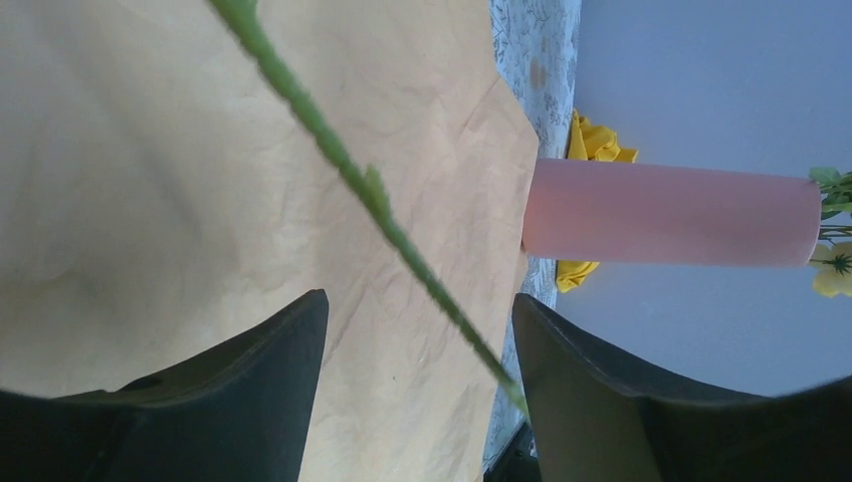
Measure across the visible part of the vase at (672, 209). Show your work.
True span ≈ 10.2 cm
Endpoints: (669, 263), (675, 167)
Span in pixels = √((675 - 669)² + (263 - 167)²) = 96 px
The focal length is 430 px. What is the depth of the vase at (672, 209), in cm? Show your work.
Depth = focal length × true span / span in pixels = 430 × 10.2 / 96 = 45.7 cm
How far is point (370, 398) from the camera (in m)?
0.263
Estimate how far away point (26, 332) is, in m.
0.115
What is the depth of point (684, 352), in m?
0.749
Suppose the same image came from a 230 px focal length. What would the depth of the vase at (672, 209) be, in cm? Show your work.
Depth = focal length × true span / span in pixels = 230 × 10.2 / 96 = 24.4 cm
